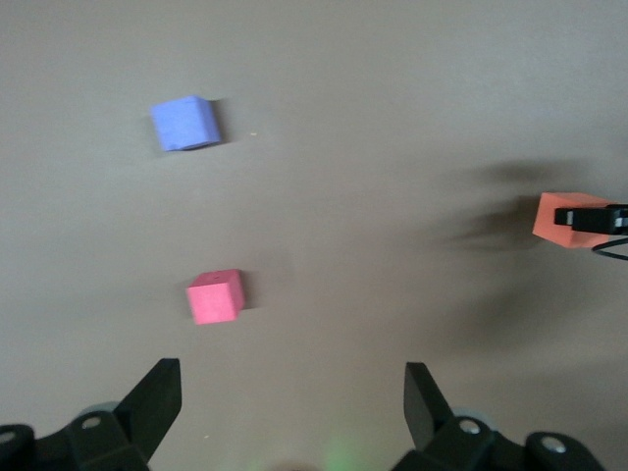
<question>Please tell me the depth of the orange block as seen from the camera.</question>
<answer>49.9 cm</answer>
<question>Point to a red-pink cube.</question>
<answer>215,296</answer>
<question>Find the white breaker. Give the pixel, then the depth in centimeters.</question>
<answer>There isn't a white breaker in this view.</answer>
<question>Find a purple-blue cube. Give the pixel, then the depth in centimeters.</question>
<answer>184,124, 48.5 cm</answer>
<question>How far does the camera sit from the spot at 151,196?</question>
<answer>56.9 cm</answer>
